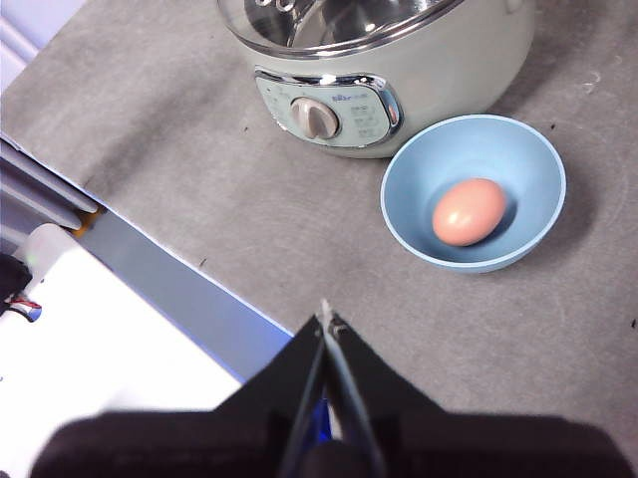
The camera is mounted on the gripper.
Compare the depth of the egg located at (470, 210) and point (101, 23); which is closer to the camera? the egg located at (470, 210)
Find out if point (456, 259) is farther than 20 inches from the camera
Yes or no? no
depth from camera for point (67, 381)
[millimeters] 426 millimeters
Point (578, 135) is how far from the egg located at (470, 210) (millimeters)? 123 millimeters
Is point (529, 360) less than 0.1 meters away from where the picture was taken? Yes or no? no
